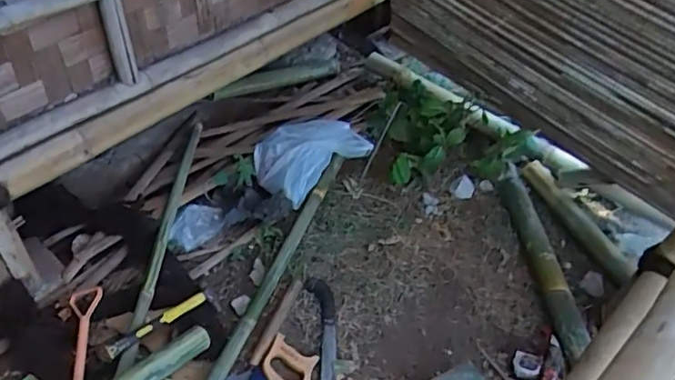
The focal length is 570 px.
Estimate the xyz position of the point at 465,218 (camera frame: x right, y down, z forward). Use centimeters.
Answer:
(37.2, 8.7, 173.0)

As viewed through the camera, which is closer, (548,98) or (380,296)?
(380,296)

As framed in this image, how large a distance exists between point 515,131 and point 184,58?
99.9 centimetres

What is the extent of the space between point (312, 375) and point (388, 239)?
1.481 ft

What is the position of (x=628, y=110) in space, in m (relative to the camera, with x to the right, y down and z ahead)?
(0.720, -0.195, 1.521)

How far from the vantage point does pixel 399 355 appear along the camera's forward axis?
1400 millimetres

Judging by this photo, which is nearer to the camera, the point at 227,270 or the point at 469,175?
the point at 227,270

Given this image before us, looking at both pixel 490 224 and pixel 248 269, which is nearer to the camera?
pixel 248 269

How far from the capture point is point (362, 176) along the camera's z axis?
5.792 ft

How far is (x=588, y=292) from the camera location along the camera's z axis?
159.5cm

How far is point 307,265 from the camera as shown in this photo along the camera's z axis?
5.100 feet

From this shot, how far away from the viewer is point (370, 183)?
5.847 feet

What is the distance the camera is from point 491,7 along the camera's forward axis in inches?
64.86

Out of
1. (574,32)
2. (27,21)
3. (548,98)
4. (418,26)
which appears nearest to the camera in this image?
(27,21)

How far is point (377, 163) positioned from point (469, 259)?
1.289ft

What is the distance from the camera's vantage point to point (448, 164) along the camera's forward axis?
1887 mm

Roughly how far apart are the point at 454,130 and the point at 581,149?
0.359 meters

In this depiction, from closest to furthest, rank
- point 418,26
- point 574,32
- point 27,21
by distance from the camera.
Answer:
point 27,21, point 574,32, point 418,26

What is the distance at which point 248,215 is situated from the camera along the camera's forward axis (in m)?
1.597

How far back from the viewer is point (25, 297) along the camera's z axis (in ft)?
4.256

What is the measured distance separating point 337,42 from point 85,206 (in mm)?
1229

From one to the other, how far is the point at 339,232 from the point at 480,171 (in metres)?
0.513

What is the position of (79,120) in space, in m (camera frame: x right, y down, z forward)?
(-0.591, -0.160, 1.274)
